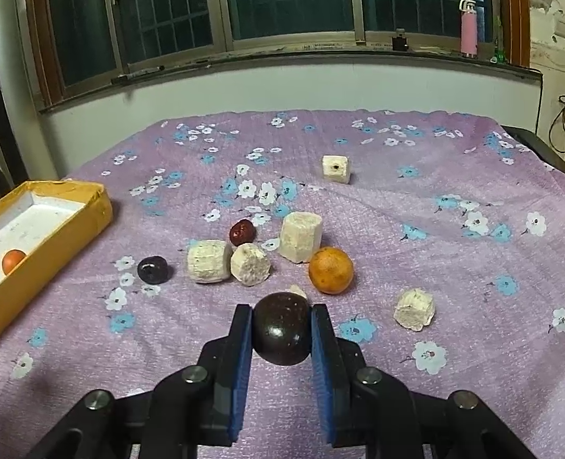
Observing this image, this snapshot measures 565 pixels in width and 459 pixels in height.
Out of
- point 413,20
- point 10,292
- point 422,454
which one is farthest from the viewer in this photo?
point 413,20

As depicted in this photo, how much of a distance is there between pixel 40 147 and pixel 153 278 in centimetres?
190.9

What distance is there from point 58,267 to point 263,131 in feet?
1.35

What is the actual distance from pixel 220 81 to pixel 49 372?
132.1 cm

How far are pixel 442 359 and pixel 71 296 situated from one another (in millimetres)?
294

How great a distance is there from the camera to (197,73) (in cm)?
125.9

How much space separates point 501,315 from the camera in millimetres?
177

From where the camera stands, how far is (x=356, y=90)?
1.14 m

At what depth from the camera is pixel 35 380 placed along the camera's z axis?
0.16 meters

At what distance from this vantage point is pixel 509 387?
0.436ft

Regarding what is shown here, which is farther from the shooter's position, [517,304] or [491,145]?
[491,145]

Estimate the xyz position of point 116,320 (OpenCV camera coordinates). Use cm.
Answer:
(-12.5, 6.8, 21.1)

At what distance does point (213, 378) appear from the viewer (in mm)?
74

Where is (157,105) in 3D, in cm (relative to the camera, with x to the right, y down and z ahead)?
(-60.5, -60.2, 138.6)

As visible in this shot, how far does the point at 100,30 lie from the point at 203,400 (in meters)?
2.03

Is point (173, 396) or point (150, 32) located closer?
point (173, 396)

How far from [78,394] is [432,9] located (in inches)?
61.97

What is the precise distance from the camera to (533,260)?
211 mm

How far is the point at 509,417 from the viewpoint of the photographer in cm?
11.7

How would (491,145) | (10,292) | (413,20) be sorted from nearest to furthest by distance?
(10,292) → (491,145) → (413,20)

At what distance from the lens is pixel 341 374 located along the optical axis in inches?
2.89

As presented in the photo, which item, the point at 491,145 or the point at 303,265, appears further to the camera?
the point at 491,145

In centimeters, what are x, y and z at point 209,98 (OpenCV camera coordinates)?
(-32.4, -58.0, 131.4)
